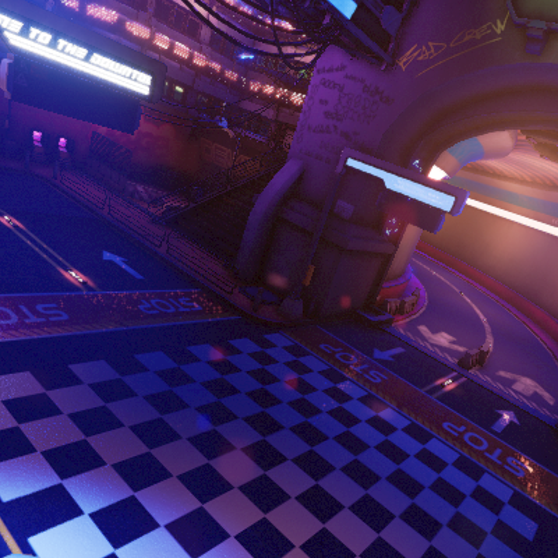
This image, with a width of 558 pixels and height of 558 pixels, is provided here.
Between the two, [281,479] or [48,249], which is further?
[48,249]

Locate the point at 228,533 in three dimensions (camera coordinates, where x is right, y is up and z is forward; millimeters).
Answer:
(-949, -4827, 7995)

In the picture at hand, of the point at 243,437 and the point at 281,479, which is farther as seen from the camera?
the point at 243,437

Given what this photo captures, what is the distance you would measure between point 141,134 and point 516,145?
2720 cm

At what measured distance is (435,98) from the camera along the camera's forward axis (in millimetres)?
18532

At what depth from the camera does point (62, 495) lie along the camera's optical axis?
7.90 metres

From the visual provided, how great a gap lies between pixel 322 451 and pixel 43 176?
1008 inches

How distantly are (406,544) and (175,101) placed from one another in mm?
37691

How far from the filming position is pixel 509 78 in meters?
17.0

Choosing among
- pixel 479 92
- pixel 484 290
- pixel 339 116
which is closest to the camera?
pixel 479 92

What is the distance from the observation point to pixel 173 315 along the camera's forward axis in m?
16.5

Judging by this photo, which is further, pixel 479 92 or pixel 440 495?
pixel 479 92

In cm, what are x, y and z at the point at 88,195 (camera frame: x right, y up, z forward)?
(-1096, 458, 2831)

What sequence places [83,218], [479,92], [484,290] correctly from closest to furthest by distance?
[479,92] → [83,218] → [484,290]

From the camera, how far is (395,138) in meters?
19.8

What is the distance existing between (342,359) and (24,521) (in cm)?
1223

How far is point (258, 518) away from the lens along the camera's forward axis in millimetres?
8537

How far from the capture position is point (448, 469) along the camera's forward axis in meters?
12.1

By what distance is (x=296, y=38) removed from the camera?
126ft

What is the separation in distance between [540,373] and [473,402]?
1027cm

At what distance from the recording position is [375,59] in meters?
18.5

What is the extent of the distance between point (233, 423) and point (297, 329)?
803cm

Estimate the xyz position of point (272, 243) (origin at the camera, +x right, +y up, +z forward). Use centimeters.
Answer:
(-19, 158, 2248)
